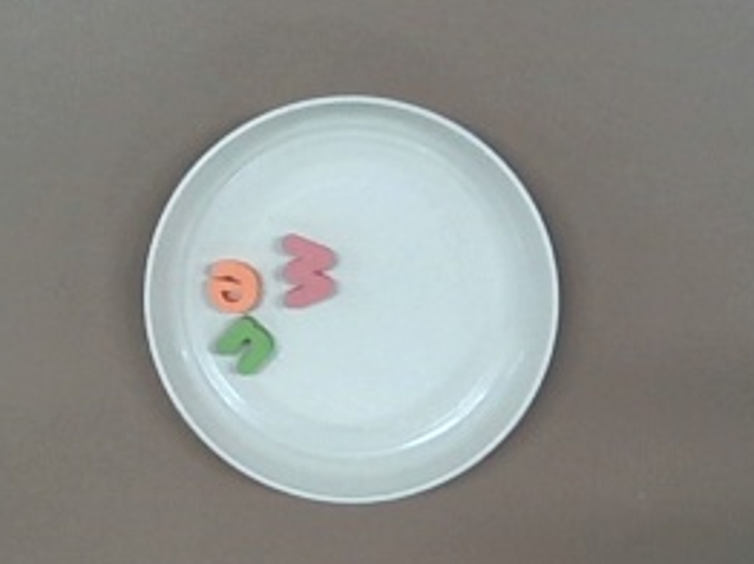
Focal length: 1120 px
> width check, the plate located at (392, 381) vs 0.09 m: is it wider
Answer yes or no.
yes
